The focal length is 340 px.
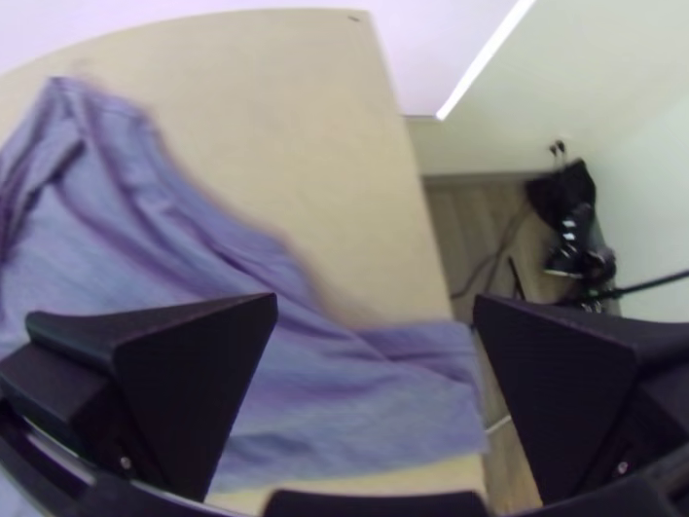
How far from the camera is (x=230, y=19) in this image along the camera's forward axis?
0.252 meters

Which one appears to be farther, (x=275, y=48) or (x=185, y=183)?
(x=275, y=48)

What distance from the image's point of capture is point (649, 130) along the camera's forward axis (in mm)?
816

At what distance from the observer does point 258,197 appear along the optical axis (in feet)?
0.724

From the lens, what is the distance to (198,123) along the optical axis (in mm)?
224

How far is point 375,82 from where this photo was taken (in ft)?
0.850

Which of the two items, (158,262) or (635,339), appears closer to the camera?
(635,339)

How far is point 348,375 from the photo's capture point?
206 mm

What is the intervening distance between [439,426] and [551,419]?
0.550ft

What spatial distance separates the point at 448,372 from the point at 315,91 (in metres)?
0.238

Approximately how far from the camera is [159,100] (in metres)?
0.222

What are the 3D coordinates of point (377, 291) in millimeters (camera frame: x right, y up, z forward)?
(21, -22, 221)

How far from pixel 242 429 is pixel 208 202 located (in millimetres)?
151

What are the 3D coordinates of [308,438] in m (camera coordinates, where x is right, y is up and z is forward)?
(-0.026, -0.116, 0.192)

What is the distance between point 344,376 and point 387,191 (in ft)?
0.436

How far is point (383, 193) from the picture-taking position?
0.238m

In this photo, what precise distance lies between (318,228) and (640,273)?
60.69 inches

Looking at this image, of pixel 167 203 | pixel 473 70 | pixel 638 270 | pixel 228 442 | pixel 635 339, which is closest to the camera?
pixel 635 339

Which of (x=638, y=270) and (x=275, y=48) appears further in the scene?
(x=638, y=270)

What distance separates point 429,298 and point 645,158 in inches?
53.67

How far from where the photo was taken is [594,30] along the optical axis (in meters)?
0.412

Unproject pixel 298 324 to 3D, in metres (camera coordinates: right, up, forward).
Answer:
(-0.029, -0.042, 0.207)

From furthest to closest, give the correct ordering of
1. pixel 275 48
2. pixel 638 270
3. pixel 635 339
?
pixel 638 270 → pixel 275 48 → pixel 635 339
